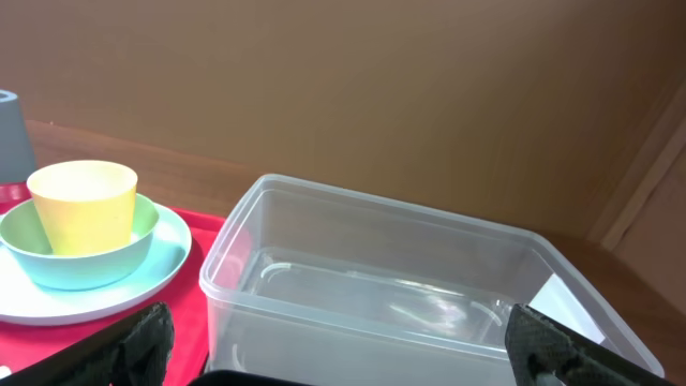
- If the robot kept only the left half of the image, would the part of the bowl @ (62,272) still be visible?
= yes
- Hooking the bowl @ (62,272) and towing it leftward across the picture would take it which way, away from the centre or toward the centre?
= away from the centre
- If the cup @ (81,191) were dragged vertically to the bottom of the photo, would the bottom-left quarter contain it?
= yes
